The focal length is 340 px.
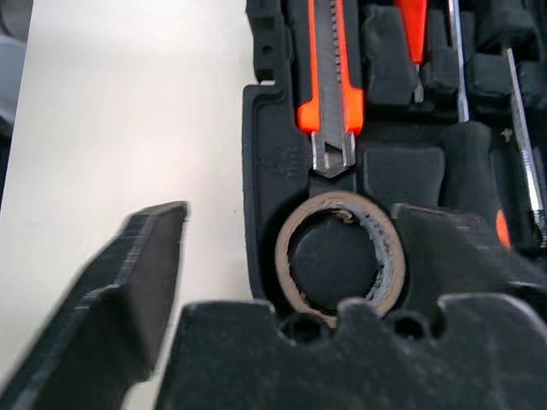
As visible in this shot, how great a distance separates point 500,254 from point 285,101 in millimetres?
102

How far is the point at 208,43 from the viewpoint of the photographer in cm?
17.9

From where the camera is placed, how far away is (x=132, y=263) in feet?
0.212

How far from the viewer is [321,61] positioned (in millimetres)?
147

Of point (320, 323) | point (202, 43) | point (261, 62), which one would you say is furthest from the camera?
point (202, 43)

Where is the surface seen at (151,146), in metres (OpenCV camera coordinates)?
(-0.057, -0.026, 0.162)

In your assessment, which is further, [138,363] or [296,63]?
[296,63]

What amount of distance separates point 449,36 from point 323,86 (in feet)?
0.225

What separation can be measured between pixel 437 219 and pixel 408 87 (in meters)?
0.089

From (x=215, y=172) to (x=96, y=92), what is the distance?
0.076 metres

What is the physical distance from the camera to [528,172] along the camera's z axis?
0.465ft

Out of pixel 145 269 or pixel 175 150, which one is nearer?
pixel 145 269

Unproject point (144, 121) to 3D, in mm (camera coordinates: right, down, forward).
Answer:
(-62, -39, 166)

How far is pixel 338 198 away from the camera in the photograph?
0.424 feet

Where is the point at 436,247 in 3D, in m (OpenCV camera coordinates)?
(0.040, 0.011, 0.081)

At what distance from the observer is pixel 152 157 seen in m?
0.160

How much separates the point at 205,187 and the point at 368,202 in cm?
7.3

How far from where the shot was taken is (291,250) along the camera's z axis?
131mm

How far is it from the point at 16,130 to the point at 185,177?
0.087m

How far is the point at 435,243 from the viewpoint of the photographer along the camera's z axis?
8.2 centimetres

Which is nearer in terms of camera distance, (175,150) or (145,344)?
(145,344)

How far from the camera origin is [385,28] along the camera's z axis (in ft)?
0.511

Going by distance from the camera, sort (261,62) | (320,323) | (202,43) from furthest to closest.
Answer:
(202,43) → (261,62) → (320,323)
